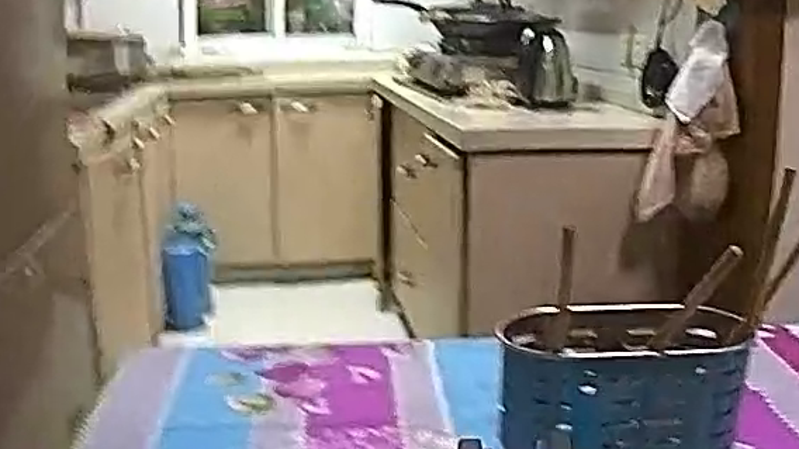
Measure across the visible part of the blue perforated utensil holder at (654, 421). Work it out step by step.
True size ≈ 14.4 cm
Edges: (501, 397), (733, 433)
Apparent size = sqrt((733 - 501)^2 + (433 - 397)^2) = 235 px
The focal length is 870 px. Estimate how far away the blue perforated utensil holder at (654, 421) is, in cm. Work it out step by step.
Depth = focal length * true size / apparent size = 870 * 14.4 / 235 = 53.3 cm
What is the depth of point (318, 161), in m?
3.224
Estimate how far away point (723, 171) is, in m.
1.803
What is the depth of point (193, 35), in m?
3.480
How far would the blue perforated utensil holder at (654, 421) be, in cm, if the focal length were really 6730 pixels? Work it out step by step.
Depth = focal length * true size / apparent size = 6730 * 14.4 / 235 = 412.4 cm
